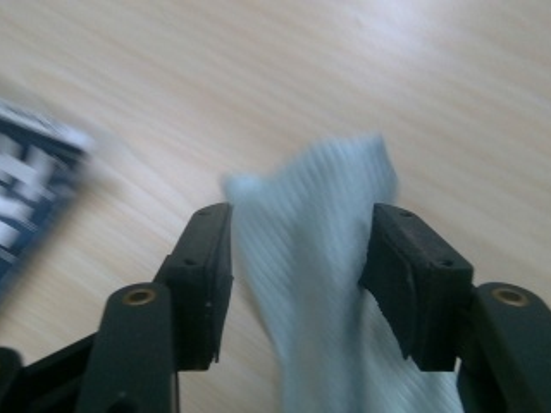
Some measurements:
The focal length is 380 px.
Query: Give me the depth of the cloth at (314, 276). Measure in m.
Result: Somewhere near 0.12 m.
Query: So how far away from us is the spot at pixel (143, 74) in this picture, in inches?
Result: It's 7 in away.
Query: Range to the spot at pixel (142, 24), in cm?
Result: It's roughly 19 cm from the lens.
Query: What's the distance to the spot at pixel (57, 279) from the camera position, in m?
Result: Its depth is about 0.14 m.
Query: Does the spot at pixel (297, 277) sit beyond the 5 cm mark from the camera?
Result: Yes.
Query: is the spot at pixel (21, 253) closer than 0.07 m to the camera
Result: No.
